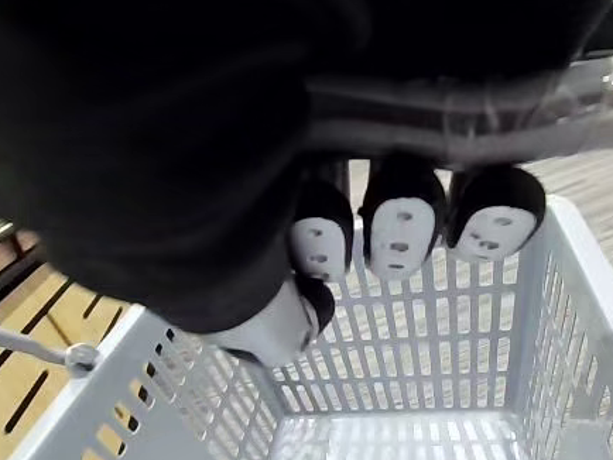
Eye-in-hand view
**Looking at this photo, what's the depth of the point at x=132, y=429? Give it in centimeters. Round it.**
About 23 centimetres.

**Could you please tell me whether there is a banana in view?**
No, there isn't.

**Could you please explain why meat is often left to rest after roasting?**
Resting lets the juices settle back through the meat, so less is lost when it is carved.

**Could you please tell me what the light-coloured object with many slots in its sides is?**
A plastic basket

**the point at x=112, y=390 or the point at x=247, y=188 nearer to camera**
The point at x=247, y=188.

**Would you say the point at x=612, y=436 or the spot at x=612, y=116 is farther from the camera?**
The point at x=612, y=436.

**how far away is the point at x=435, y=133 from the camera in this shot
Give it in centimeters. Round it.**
About 7 centimetres.

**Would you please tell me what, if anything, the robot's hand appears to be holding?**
The hand does not appear to be holding anything; its fingers are over the basket.

